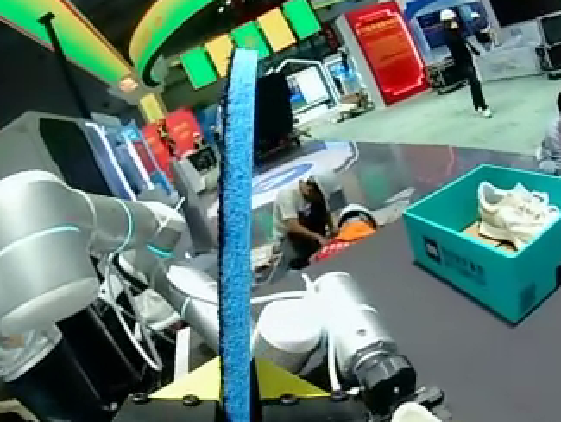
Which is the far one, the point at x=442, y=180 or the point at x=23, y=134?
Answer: the point at x=23, y=134
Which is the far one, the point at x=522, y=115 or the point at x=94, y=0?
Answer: the point at x=94, y=0
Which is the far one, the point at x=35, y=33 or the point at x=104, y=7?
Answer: the point at x=104, y=7
